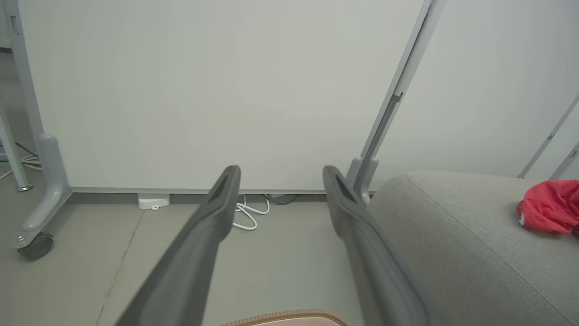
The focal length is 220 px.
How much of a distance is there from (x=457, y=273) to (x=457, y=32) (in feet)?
2.37

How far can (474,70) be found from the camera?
2.546ft

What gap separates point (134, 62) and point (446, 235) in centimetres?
77.6

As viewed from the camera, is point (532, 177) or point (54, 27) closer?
point (54, 27)

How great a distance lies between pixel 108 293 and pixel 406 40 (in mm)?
1030

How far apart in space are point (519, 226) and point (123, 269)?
86.3 centimetres

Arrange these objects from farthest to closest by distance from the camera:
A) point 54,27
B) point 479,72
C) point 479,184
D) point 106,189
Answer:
point 479,72, point 106,189, point 479,184, point 54,27

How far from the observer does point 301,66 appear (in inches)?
24.40

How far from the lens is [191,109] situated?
0.60 metres

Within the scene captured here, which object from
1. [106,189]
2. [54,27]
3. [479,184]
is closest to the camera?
[54,27]

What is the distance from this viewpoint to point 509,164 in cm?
114.9

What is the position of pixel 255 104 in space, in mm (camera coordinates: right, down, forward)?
(-100, -150, 638)

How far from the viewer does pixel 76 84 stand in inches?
19.44

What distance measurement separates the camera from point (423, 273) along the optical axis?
1.463 ft

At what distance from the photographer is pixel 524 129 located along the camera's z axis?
1.03 meters

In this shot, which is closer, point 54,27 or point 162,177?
point 54,27

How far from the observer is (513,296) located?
311mm

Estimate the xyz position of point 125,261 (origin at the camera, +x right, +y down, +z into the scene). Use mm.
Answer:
(-417, 264, 539)

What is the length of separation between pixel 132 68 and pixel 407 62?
2.592 feet

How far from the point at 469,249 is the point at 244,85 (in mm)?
615

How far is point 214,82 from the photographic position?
578 mm

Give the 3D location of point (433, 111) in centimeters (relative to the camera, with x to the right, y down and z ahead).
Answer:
(54.4, -17.2, 82.9)

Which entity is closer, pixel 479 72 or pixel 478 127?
pixel 479 72
